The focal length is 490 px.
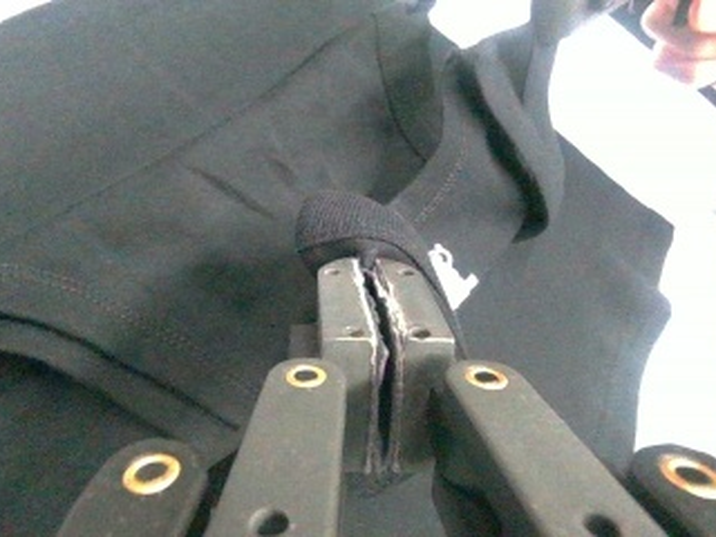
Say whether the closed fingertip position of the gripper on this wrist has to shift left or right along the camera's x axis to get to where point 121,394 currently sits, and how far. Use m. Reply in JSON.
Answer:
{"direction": "left", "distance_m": 0.071}

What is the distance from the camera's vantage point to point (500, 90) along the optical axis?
213mm

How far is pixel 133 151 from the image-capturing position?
0.178 m

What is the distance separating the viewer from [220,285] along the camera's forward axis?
17.0 centimetres

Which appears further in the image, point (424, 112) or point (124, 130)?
point (424, 112)

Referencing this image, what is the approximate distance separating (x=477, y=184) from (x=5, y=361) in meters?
0.185

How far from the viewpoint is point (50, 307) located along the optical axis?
142 millimetres

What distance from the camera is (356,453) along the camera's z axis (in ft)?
0.269

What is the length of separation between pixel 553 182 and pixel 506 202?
2.8 cm

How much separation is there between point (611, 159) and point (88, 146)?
33.2 centimetres

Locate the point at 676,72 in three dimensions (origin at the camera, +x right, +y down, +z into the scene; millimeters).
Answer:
(165, -102, 263)

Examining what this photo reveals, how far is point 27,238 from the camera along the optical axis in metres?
0.148

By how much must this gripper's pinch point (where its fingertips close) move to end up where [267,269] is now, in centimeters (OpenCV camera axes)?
(-3.5, -0.7, 6.7)

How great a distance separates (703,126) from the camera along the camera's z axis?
1.500 ft

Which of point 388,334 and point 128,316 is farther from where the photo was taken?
point 128,316

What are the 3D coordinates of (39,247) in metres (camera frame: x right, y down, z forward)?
(-0.102, -0.007, 0.148)

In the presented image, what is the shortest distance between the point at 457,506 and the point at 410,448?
1.4 centimetres

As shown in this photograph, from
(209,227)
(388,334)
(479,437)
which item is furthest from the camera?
(209,227)

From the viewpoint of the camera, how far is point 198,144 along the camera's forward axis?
19.2cm

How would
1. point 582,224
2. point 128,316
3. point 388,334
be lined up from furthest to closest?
point 582,224, point 128,316, point 388,334

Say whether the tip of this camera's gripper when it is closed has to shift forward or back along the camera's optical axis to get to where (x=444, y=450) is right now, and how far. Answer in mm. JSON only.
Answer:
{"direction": "back", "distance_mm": 38}

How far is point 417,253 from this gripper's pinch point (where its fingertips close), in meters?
0.029

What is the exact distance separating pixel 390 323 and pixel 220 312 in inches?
3.72

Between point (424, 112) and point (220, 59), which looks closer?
point (220, 59)

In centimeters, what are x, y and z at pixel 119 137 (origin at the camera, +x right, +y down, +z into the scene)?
(-9.1, -5.0, 17.8)

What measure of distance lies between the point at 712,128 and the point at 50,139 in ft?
1.751

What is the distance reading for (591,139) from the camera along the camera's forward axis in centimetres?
35.3
